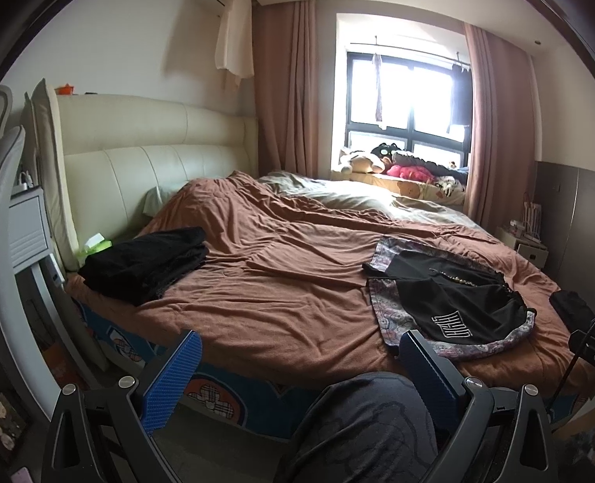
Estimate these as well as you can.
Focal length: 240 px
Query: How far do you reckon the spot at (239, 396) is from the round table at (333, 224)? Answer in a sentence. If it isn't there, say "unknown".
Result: unknown
Query: Locate the headboard with one point. If it isn't there, say "unknown".
Result: (140, 146)
